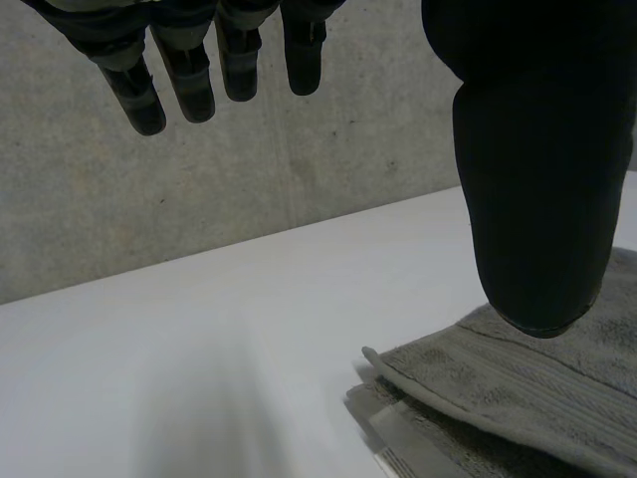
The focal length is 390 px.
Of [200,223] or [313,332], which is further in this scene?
[200,223]

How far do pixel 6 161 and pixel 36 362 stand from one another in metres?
0.285

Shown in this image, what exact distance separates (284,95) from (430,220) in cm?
32.3

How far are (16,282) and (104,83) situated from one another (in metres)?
0.321

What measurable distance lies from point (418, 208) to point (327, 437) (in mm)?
508

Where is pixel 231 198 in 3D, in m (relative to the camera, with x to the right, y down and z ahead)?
(-0.148, -0.073, 0.657)

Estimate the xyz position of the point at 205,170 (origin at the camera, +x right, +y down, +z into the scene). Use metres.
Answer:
(-0.183, -0.115, 0.628)

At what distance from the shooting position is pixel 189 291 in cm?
54.8

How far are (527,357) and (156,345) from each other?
38.4 centimetres

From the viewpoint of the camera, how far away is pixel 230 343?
0.432 meters

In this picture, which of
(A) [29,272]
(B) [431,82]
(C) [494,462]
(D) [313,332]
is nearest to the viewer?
(C) [494,462]

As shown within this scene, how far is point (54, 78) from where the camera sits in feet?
1.708

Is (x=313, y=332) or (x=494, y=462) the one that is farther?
(x=313, y=332)

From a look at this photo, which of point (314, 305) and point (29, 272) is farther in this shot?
point (29, 272)

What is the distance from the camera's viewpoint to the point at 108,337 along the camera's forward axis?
0.466m

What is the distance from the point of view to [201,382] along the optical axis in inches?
14.98

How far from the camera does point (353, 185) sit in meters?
0.733

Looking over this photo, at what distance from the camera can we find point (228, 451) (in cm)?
30.8

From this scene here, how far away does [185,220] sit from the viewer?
0.640 m

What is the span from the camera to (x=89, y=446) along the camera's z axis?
32.6 cm

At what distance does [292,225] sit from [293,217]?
0.048 ft

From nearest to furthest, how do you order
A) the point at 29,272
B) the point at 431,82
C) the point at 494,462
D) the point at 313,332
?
1. the point at 494,462
2. the point at 313,332
3. the point at 29,272
4. the point at 431,82

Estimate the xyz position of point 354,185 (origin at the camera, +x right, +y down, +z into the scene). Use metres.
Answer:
(0.066, -0.106, 0.734)
